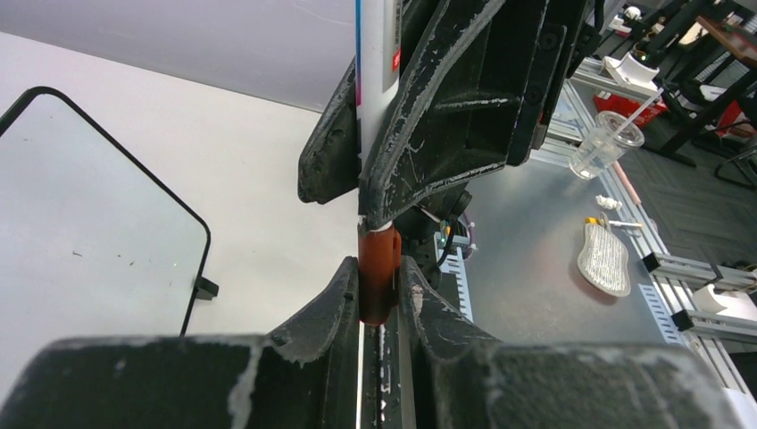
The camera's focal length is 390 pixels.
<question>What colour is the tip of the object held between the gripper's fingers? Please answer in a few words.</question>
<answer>Reddish-orange</answer>
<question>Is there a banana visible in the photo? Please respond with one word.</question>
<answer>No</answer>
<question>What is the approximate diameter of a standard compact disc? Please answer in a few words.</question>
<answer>About 12 centimetres</answer>
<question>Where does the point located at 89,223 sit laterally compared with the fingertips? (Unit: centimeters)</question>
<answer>Left by 22.9cm.</answer>
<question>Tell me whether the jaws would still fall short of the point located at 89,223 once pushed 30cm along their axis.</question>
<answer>No.</answer>
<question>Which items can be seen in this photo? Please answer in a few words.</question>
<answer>Black grippers, marker-like object, clear cup with straw, whitish oval object, metal rails, table</answer>
